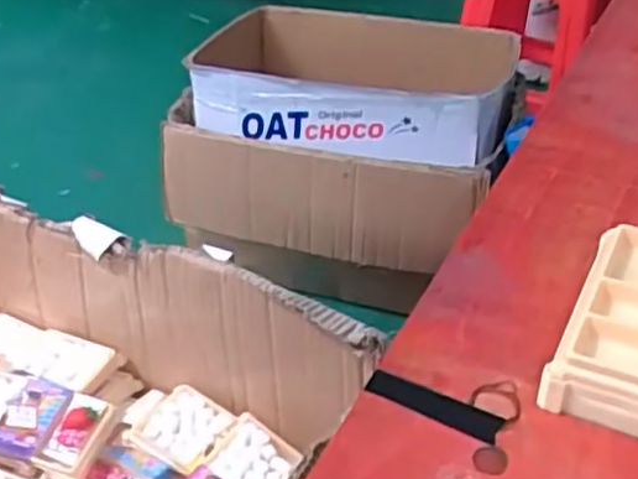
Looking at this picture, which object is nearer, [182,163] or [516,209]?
[516,209]

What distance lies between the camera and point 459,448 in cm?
36.0

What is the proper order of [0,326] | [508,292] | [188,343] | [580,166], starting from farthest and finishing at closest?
[0,326] → [188,343] → [580,166] → [508,292]

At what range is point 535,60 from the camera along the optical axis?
89.24 inches

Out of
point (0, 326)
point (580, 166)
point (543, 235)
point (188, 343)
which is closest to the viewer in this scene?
point (543, 235)

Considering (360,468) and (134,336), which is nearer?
(360,468)

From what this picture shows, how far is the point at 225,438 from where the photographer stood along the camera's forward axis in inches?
24.51

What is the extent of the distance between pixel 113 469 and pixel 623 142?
0.46 meters

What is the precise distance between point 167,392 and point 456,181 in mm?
783

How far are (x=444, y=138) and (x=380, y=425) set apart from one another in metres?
1.06

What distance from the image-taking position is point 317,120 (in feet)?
4.70

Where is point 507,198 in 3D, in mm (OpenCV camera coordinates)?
(129, -28, 546)

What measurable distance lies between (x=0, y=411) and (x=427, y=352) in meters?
0.36

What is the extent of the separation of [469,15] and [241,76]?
3.343 ft

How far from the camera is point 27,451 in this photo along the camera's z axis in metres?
0.58

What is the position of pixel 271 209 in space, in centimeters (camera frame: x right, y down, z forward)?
(-8.7, -5.4, 145.7)

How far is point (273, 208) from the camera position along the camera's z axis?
145.3 cm

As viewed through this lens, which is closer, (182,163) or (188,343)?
(188,343)

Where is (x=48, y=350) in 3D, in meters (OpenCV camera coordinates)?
(-0.237, 0.097, 0.694)

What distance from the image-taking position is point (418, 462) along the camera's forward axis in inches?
13.91

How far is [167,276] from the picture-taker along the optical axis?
2.065 feet

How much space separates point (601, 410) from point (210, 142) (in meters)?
1.17

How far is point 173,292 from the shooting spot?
635mm
